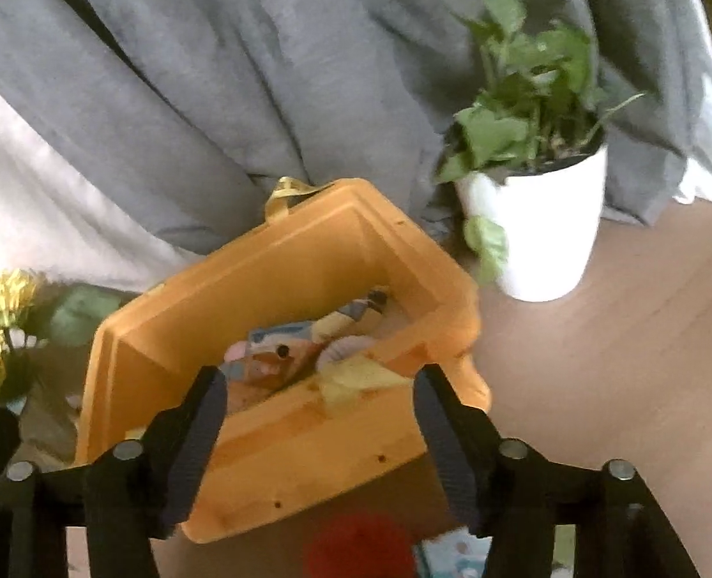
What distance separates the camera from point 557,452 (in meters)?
0.258

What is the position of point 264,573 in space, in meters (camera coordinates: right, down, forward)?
(-0.069, 0.238, 0.257)

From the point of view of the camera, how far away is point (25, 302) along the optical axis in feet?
0.886

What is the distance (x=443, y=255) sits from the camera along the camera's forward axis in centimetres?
23.9

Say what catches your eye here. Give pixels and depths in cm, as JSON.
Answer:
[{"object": "small light blue soft book", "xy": [451, 563], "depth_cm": 20.8}, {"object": "green plant", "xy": [537, 212], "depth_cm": 26.6}]

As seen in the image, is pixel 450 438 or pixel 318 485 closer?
pixel 450 438

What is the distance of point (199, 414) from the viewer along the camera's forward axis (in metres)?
0.092

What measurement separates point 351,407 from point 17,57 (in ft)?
1.225

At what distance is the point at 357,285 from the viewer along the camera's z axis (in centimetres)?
39.4

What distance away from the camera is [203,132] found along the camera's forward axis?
12.27 inches

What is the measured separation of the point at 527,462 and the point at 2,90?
483 mm

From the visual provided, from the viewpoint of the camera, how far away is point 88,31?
197mm

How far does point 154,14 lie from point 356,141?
0.685 ft

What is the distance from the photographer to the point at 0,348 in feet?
0.706

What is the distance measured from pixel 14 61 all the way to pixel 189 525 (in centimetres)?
43.8

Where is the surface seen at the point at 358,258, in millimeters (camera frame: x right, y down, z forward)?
(3, -29, 376)

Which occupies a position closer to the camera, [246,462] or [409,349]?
[409,349]

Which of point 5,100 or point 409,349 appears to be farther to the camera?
point 5,100
